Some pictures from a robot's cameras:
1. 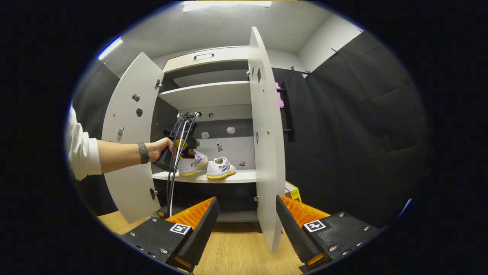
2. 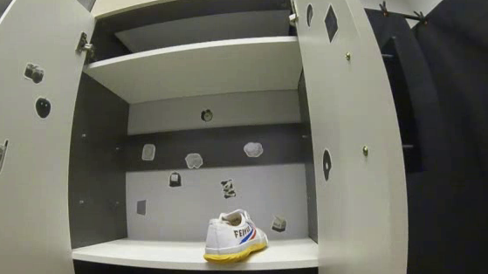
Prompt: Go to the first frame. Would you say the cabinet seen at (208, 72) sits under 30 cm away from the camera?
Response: No

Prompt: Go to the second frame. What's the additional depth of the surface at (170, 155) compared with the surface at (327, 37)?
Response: Approximately 44.4 cm.

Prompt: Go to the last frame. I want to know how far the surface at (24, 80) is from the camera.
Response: Roughly 35.7 cm.

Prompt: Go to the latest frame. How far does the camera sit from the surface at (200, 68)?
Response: 64.1 cm, roughly.

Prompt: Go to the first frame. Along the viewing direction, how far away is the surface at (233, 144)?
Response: Estimated at 73.0 cm.

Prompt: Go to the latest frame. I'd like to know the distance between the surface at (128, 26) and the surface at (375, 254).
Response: Straight line: 77.0 cm.

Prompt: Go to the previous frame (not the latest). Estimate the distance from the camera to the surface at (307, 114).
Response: Maybe 91.3 cm.

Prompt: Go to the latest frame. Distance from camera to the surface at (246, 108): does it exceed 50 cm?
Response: Yes

